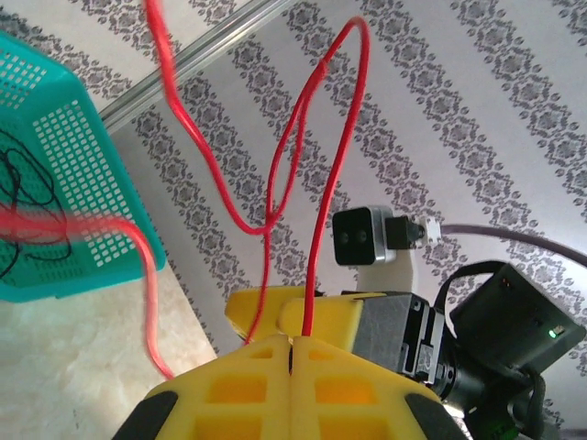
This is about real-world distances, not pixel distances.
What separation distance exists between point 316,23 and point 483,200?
0.469m

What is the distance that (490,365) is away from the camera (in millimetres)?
240

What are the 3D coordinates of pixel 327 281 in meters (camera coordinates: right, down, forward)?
(0.081, 0.118, 0.726)

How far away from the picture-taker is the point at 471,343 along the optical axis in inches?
9.59

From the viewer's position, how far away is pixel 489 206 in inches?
25.83

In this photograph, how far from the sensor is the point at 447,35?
2.164 feet

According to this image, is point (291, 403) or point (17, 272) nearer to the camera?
point (291, 403)

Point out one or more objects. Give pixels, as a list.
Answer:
- red cable [314, 251]

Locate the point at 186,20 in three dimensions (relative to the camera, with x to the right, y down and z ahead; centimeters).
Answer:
(-18.9, -38.0, 67.2)

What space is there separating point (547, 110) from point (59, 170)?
2.674 ft

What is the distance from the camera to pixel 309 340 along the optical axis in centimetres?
8.7

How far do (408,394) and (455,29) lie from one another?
2.504 ft

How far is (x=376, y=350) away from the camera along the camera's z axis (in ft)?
0.557

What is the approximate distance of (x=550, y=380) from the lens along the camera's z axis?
0.647 metres

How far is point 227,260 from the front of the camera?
0.771 meters

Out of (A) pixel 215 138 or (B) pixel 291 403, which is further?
(A) pixel 215 138

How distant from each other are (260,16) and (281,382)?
791mm

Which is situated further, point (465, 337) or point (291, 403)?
point (465, 337)
